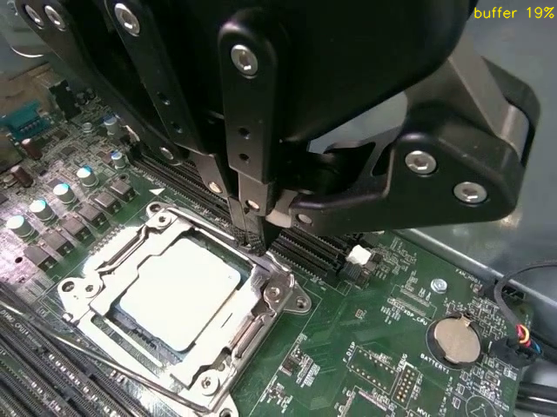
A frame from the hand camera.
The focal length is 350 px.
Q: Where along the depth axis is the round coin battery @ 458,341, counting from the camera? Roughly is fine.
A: 6 in
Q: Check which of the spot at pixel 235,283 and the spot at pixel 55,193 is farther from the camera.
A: the spot at pixel 55,193
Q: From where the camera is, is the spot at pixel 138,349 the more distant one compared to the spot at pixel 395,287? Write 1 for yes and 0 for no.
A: 0
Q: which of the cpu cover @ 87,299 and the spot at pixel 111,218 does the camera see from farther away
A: the spot at pixel 111,218
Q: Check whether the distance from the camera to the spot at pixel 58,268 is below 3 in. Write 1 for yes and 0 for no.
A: 0
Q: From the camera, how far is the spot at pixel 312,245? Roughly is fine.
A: 7 in
